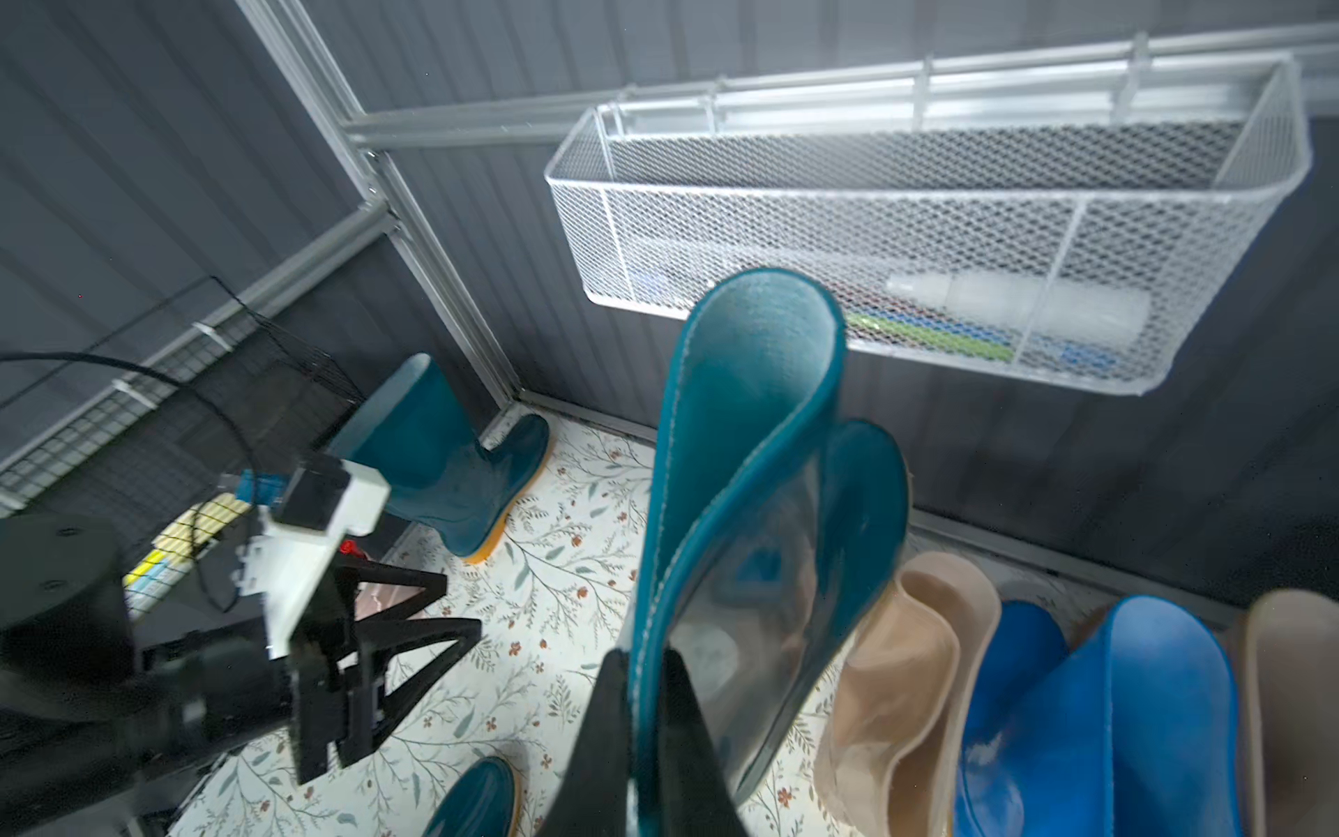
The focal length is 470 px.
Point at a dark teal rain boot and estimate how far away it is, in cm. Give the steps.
Position in the image: (457, 483)
Endpoints: (368, 399), (516, 498)
Apparent size = √((516 - 368)² + (498 - 399)²) = 178 px
Actual size ≈ 25.0 cm
Depth = focal length × actual size / apparent size = 470 × 25.0 / 178 = 66.0 cm
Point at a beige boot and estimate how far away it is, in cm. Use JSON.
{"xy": [886, 762], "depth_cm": 24.6}
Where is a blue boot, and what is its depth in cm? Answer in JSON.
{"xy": [481, 806], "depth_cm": 47.2}
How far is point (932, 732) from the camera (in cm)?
25.2
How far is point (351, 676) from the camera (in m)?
0.24
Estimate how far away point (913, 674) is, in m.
0.29
